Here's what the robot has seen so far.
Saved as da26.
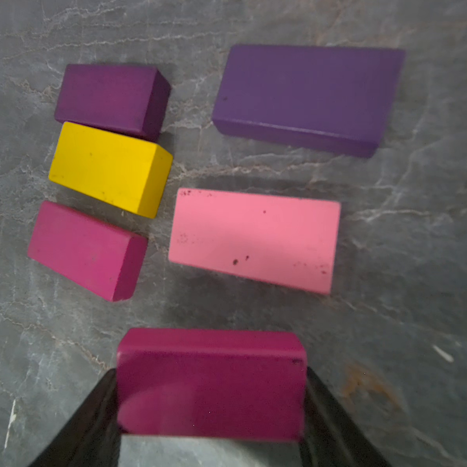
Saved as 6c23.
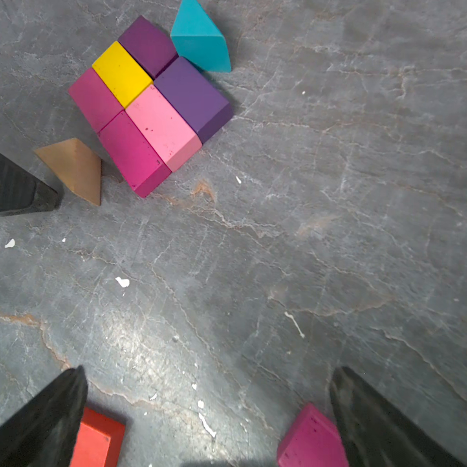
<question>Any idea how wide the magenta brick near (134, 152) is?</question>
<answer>Around 1.1 in, I'd say.</answer>
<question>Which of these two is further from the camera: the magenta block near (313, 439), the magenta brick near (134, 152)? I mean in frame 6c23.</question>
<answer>the magenta brick</answer>
